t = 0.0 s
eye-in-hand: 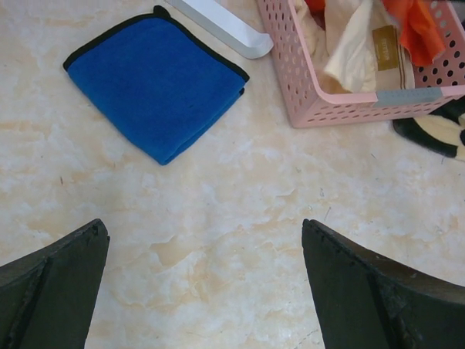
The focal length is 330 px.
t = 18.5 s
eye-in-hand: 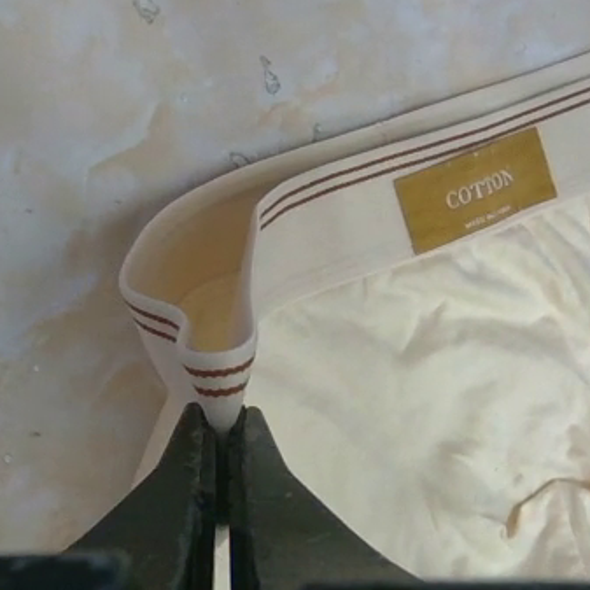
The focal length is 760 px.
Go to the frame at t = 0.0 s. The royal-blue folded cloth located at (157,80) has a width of 16 cm.
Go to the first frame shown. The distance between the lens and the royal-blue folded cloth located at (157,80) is 38 cm.
